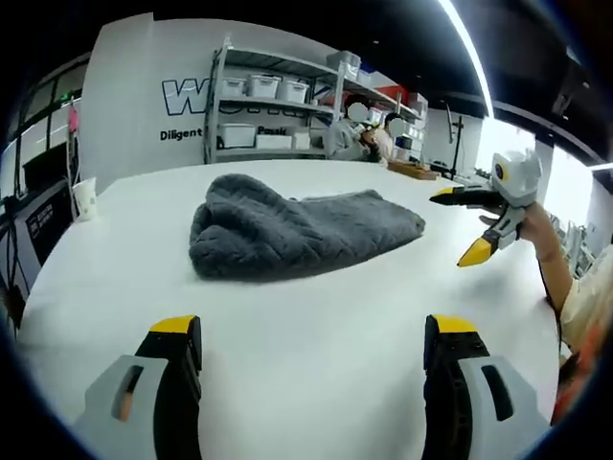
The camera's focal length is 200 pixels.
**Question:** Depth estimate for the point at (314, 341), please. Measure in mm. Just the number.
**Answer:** 143

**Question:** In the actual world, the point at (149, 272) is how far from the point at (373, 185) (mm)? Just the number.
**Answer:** 689

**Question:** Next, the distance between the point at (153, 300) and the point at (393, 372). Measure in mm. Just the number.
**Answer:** 222

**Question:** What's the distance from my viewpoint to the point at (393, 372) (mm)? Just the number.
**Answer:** 117

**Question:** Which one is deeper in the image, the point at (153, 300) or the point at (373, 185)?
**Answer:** point at (373, 185)

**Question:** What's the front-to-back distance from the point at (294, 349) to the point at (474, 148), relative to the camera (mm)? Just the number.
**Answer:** 3837

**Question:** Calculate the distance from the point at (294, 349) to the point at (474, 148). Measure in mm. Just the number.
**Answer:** 6481

